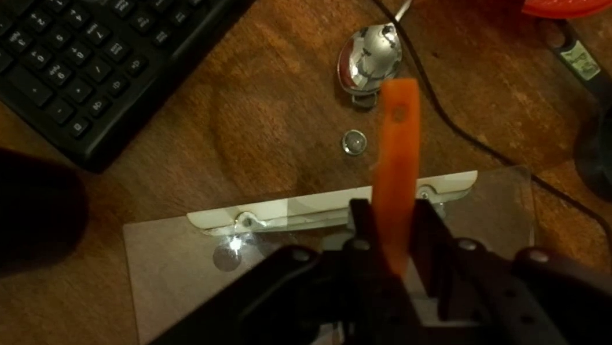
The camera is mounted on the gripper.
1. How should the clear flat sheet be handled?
Gently, by its edges.
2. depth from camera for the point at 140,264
Roughly 10.8in.
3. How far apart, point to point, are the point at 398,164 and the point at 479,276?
Roughly 2.1in.
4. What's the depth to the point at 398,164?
Roughly 5.8in.
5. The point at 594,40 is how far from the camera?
Roughly 13.5in.
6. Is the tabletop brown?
Yes, brown wood.
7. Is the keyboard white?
No, the keyboard is black.
